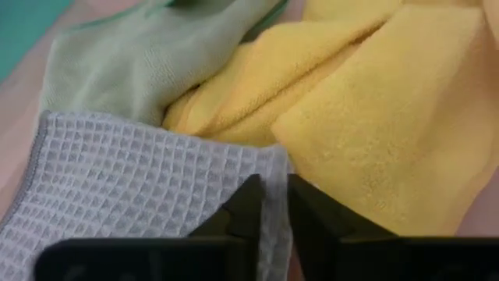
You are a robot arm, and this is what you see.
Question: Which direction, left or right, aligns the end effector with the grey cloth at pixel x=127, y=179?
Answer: Looks like left.

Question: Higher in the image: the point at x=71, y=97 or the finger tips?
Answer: The point at x=71, y=97 is higher in the image.

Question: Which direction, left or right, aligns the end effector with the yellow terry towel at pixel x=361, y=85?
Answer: Looks like right.

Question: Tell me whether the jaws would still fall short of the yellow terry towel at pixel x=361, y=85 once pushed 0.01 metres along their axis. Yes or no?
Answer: yes

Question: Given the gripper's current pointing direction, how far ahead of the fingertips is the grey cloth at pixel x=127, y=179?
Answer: That'd be 0.5 inches.

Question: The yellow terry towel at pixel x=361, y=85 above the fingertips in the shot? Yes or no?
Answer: Yes.

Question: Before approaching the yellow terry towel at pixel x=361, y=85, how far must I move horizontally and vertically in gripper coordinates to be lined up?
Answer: It's 1.7 inches right and 1.6 inches up in the gripper's frame.

